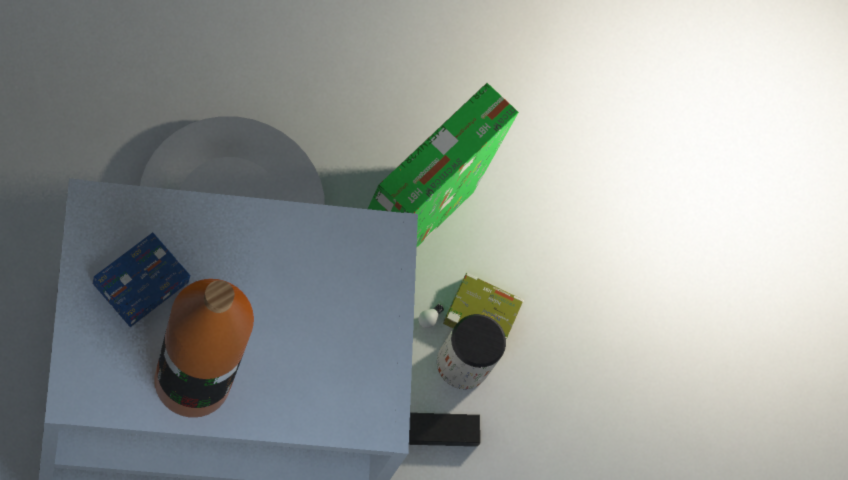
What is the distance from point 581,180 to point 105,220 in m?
0.818

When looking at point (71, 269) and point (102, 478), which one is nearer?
point (71, 269)

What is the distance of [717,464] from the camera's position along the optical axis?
307.2 cm

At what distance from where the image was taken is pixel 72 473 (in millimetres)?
2886

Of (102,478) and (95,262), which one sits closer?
(95,262)

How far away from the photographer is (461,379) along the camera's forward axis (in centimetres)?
299.9

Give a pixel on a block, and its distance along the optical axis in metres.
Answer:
[444, 429], 2.996 metres

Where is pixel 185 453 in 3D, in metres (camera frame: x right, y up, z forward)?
(-0.291, -0.260, 2.735)

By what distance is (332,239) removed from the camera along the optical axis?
2.670 meters

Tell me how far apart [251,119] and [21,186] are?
32.7 centimetres

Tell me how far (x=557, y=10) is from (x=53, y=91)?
740mm

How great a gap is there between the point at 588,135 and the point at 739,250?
27.0 cm

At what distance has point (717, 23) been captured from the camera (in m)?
3.311

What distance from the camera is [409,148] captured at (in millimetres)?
3149

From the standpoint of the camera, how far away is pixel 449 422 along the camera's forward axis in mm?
3000

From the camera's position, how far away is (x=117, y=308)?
2.577 meters

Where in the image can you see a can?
(471,351)

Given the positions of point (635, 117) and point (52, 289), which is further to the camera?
point (635, 117)

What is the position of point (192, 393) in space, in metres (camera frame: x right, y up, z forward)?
(-0.256, -0.169, 2.474)
